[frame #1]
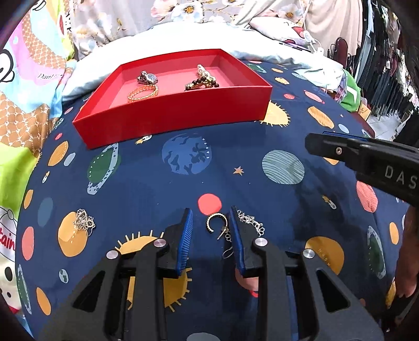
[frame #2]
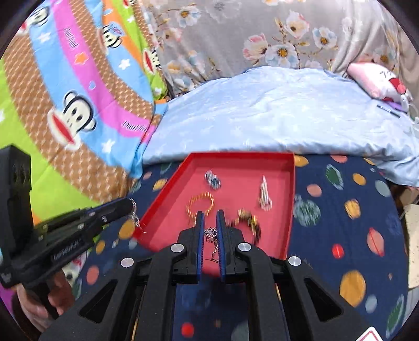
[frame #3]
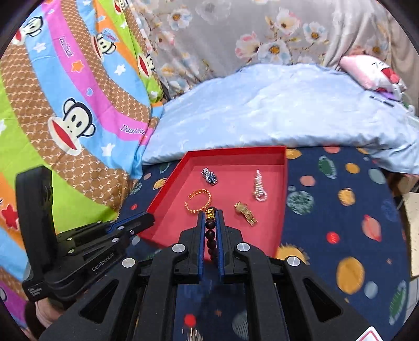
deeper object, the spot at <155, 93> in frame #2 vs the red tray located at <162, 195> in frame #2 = spot at <155, 93> in frame #2
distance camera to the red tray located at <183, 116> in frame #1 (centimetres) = 17.0
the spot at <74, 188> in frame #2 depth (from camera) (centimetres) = 33.5
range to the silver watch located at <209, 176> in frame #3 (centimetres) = 35.8
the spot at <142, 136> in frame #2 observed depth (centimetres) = 54.1
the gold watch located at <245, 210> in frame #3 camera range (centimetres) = 26.4
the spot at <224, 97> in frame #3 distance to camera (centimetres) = 69.3
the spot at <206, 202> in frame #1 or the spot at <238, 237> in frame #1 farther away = spot at <206, 202> in frame #1
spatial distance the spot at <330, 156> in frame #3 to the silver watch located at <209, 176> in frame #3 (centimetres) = 28.8
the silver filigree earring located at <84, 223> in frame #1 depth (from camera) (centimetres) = 11.5
